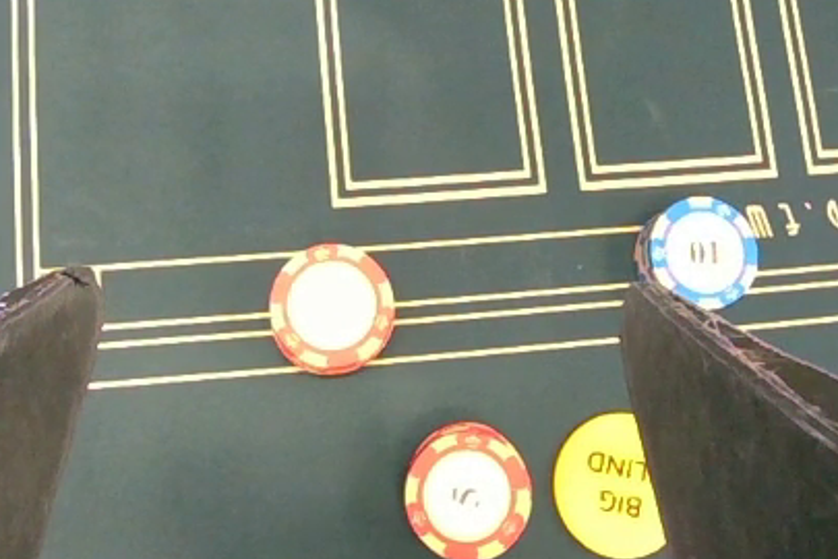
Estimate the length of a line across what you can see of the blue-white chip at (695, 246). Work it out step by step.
Physical size ≈ 4.0 cm
Edge pixels: (651, 224), (753, 275)
Size in pixels = √((753 - 651)² + (275 - 224)²) = 114 px
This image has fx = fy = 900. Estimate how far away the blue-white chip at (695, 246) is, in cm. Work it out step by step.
Distance = focal length · physical size / size in pixels = 900 · 4.0 / 114 = 31.6 cm
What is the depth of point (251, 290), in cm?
31.3
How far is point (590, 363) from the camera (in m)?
0.321
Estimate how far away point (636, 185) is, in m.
0.334
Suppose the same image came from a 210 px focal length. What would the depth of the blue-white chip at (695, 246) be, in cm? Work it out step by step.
Distance = focal length · physical size / size in pixels = 210 · 4.0 / 114 = 7.4 cm
